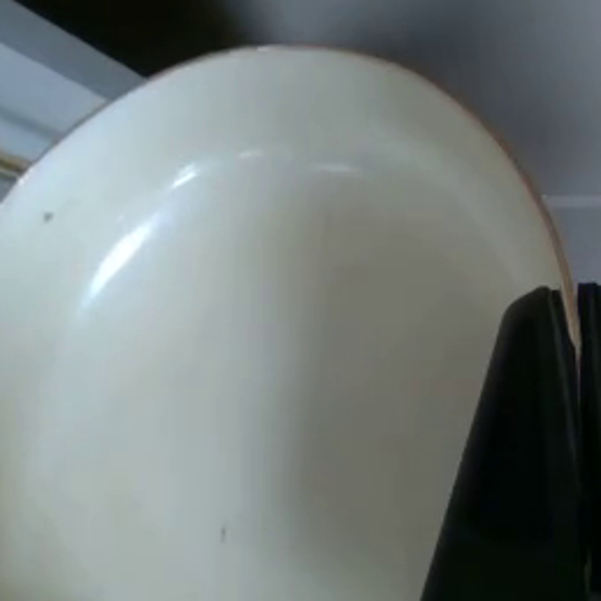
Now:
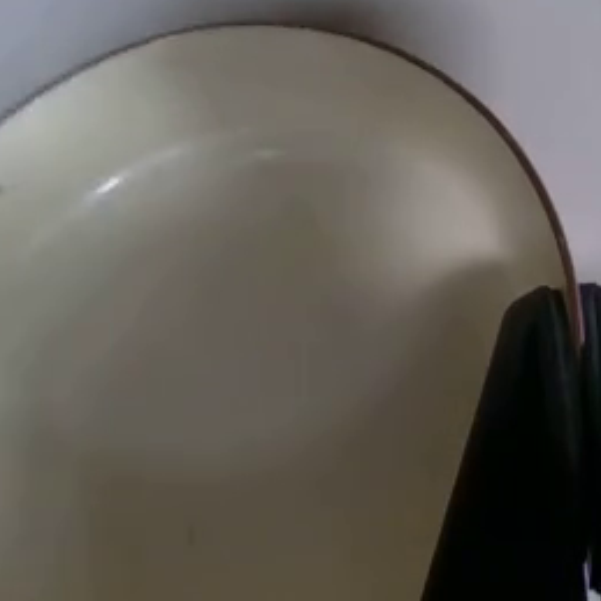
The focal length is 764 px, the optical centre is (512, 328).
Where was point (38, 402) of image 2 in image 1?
[555, 135]
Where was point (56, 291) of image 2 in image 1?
[568, 95]
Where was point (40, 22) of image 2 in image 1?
out of view
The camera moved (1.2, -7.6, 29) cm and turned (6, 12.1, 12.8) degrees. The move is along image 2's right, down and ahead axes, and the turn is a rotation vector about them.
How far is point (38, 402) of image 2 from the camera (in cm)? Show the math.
Same point in image 1: (555, 135)
Lens distortion: small
With the camera's turn undone = (555, 135) rotated by (-6, -12.1, -12.8) degrees = (360, 229)
Parallax in x = 360 − 38 = 322 px
Pixels from centre = 360 − 512 = -152 px
Depth = (focal length × move right − pixels from centre × move ahead) / parallax = (764 × 1.2 − (-152) × 29) / 322 = (916.8 − (-4408)) / 322 = 5324.8 / 322 = 16.5 cm
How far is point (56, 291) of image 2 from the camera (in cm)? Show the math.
Same point in image 1: (568, 95)
Lens distortion: small
With the camera's turn undone = (568, 95) rotated by (-6, -12.1, -12.8) degrees = (364, 189)
Parallax in x = 364 − 56 = 308 px
Pixels from centre = 364 − 512 = -148 px
Depth = (focal length × move right − pixels from centre × move ahead) / parallax = (764 × 1.2 − (-148) × 29) / 308 = (916.8 − (-4292)) / 308 = 5208.8 / 308 = 16.9 cm
